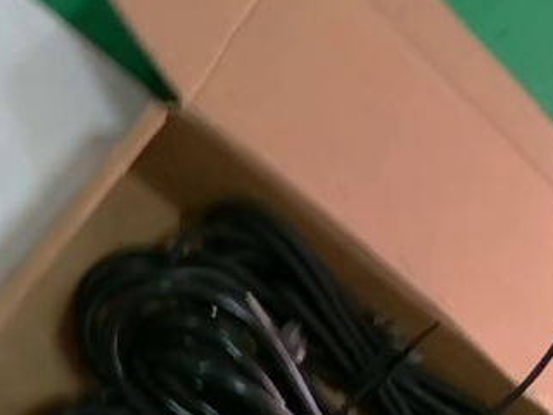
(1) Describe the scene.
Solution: An open cardboard box holds a tangle of coiled black cables. A wide flap is folded out on the right, and green shows behind the box. A whitish area fills the upper left, and the picture is somewhat blurry.
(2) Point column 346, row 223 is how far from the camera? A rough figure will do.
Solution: Maybe 27 centimetres.
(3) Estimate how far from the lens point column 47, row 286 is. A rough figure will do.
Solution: 25 centimetres from the camera.
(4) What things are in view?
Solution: An open cardboard box, bundled black cables, a green surface and a pale, flat whitish area are in view.
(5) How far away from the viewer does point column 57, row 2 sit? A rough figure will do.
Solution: About 29 centimetres.
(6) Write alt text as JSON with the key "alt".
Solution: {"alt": "Blurry close-up of black cables coiled inside an open cardboard box, with green behind it"}
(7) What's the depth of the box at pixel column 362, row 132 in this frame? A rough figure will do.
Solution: Its depth is about 31 centimetres.
